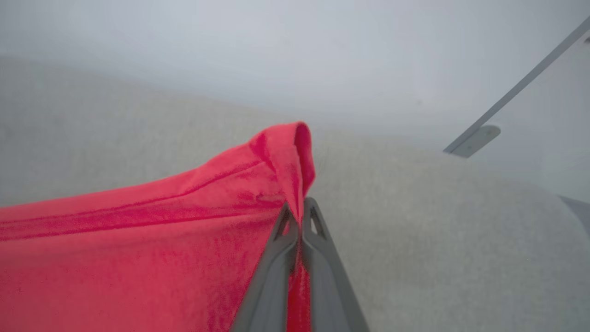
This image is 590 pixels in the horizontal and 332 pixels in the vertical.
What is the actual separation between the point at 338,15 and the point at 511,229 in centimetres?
30.7

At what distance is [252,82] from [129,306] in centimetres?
33.3

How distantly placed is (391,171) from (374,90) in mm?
165

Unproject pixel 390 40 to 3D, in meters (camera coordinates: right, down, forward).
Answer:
(0.124, -0.160, 0.285)

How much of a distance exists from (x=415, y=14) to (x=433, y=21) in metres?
0.024

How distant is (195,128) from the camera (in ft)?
0.849

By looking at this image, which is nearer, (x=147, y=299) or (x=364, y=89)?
(x=147, y=299)

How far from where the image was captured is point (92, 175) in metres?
0.225

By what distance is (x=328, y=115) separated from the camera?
0.407m

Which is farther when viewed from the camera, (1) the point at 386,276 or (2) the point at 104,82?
(2) the point at 104,82

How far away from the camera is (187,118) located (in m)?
0.266

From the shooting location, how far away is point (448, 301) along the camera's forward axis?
7.58 inches

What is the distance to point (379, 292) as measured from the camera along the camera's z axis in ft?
0.627

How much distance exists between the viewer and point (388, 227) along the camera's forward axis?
0.219 metres

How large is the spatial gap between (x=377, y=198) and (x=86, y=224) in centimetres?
25.5

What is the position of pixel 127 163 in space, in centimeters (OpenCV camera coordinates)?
(-17.3, -0.2, 23.4)

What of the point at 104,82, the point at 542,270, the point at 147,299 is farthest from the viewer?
the point at 104,82

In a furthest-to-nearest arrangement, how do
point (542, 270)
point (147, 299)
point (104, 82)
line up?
point (104, 82) > point (542, 270) > point (147, 299)

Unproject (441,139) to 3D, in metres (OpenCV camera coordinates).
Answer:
(0.277, -0.049, 0.419)

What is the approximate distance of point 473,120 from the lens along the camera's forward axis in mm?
370

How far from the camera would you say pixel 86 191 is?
0.710ft

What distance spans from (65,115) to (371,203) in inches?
14.63

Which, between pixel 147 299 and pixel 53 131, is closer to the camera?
pixel 147 299
